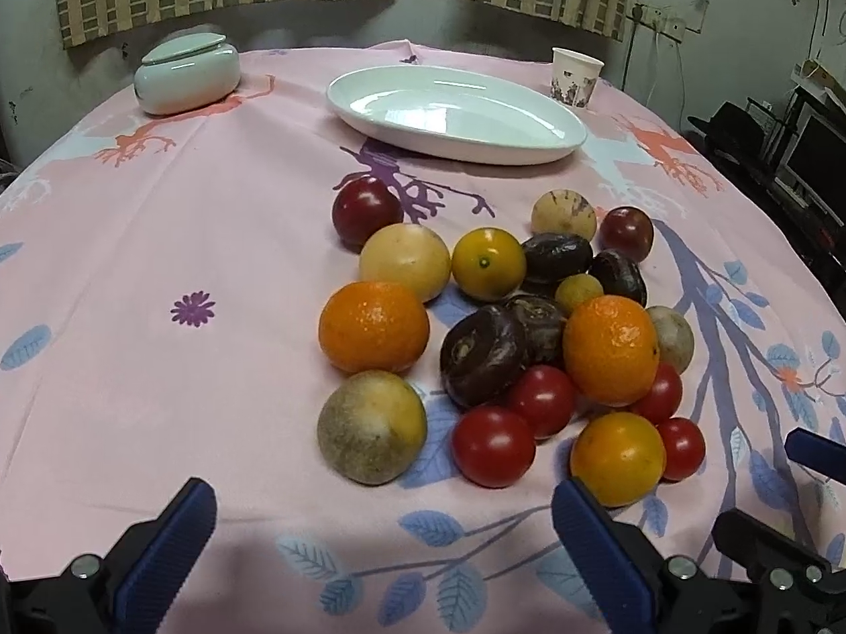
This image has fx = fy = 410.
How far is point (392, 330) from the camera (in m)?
0.158
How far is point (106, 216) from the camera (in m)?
0.245
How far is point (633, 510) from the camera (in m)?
0.140
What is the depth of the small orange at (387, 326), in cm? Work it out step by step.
Actual size ≈ 4.5 cm
Opposite edges: (318, 328), (428, 326)
Size in the image = √((428 - 318)² + (328 - 326)²) = 110 px
Distance = focal length × actual size / size in the image = 410 × 4.5 / 110 = 16.8 cm
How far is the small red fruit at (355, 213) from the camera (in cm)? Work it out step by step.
Actual size ≈ 3.7 cm
Opposite edges: (334, 227), (391, 191)
Size in the image = √((391 - 334)² + (227 - 191)²) = 67 px
Distance = focal length × actual size / size in the image = 410 × 3.7 / 67 = 22.6 cm
